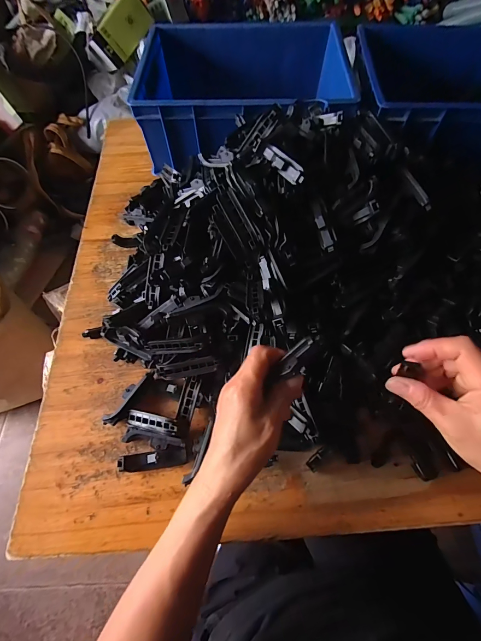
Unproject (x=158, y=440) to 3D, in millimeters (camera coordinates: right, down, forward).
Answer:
(-88, 130, 334)

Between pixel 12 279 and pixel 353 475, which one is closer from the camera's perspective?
pixel 353 475

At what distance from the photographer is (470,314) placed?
34.9 cm

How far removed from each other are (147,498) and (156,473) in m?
0.02

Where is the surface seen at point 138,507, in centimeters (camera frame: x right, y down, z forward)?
(-10.4, 19.0, 31.6)

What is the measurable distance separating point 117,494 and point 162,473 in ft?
0.16

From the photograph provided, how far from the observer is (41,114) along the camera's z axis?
1.14m

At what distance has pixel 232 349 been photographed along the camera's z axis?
355 mm

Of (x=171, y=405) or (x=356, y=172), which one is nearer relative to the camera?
(x=356, y=172)

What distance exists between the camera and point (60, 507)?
0.32 meters

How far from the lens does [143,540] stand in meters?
0.30

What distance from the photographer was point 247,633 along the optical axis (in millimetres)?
331

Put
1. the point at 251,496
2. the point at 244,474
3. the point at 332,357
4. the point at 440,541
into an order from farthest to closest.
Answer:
the point at 440,541
the point at 332,357
the point at 251,496
the point at 244,474

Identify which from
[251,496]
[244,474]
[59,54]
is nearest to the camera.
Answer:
[244,474]

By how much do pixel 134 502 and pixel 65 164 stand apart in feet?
4.43

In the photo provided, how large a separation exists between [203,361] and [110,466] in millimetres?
150

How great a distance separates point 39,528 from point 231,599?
244mm

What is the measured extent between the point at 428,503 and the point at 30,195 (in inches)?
58.14

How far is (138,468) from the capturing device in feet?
1.06

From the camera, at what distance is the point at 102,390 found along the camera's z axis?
0.37 meters

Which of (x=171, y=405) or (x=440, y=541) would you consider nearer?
(x=171, y=405)

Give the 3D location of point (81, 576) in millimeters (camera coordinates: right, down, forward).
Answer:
(-459, 742, 898)

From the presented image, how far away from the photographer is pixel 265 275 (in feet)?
1.08
